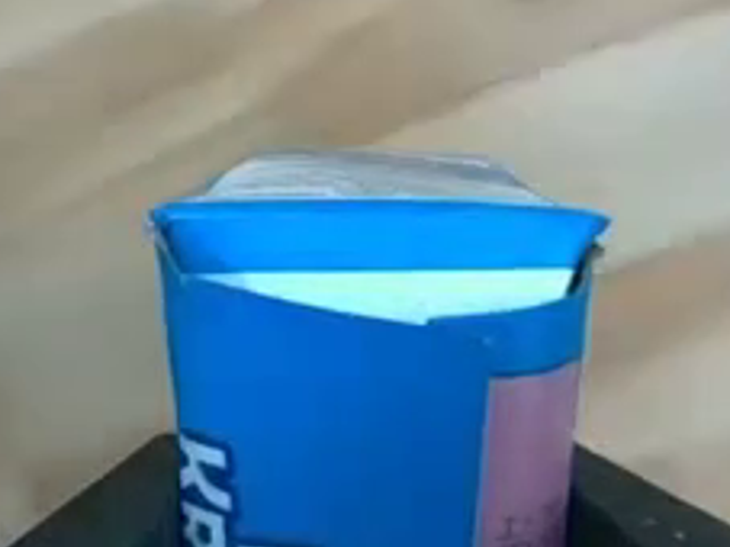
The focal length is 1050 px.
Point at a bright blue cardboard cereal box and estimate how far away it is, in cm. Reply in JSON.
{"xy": [374, 271], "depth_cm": 8.6}
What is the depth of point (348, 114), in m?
0.233
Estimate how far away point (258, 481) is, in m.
0.088
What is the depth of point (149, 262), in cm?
24.3
